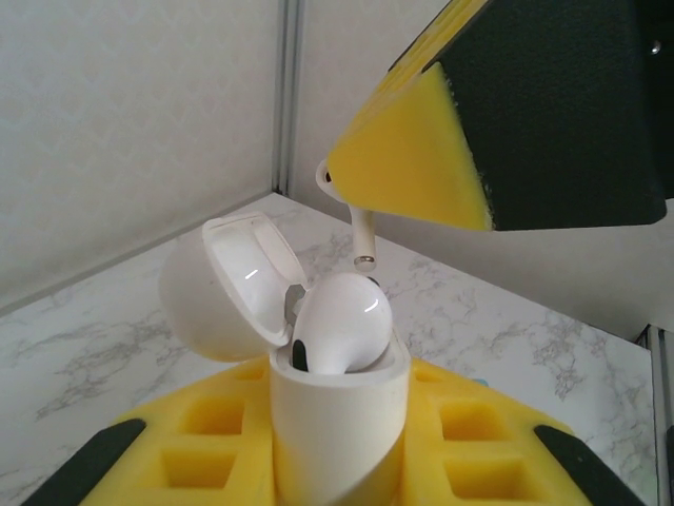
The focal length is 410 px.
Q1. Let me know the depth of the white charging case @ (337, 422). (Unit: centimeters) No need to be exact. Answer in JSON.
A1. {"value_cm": 5}

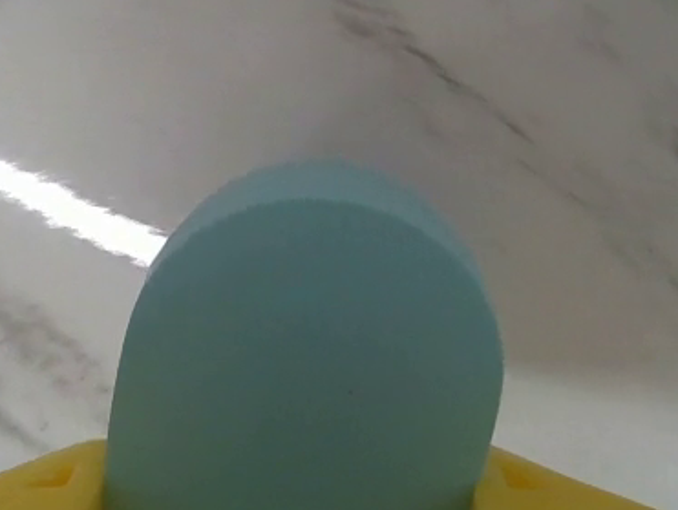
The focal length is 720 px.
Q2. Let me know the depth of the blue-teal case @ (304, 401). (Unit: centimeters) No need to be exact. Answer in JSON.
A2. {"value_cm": 8}

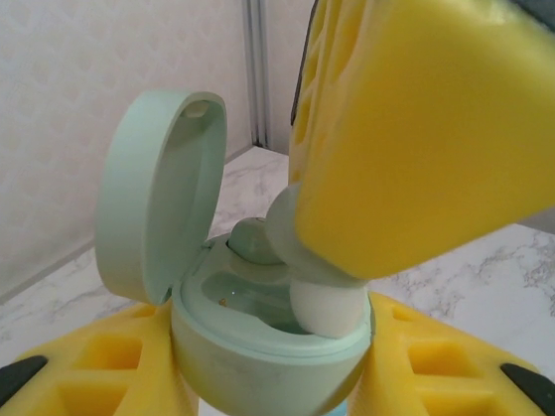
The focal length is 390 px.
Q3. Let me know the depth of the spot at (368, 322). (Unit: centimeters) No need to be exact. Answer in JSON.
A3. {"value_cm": 8}

